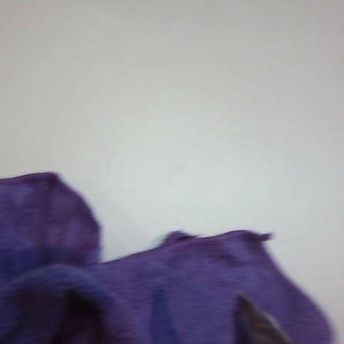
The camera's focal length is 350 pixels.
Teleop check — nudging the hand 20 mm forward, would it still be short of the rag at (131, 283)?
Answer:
Yes
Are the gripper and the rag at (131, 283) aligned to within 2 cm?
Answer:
No
